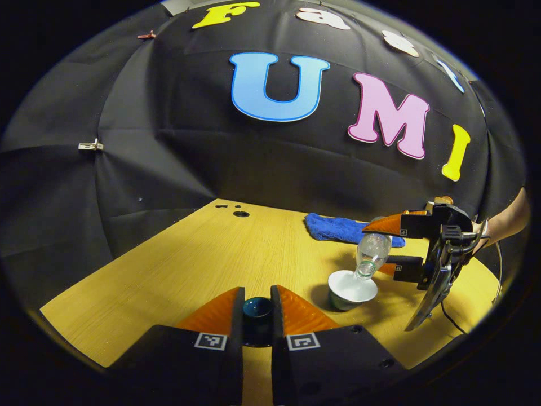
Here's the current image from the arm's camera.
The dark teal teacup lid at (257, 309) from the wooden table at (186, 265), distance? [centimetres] 21.7 centimetres.
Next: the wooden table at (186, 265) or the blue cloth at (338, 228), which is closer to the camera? The wooden table.
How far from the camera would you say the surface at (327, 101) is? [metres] 0.482 metres.
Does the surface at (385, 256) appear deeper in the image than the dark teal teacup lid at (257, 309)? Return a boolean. True
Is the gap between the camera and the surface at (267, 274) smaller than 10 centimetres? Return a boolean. False
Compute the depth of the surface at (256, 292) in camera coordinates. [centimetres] 23.6 centimetres.
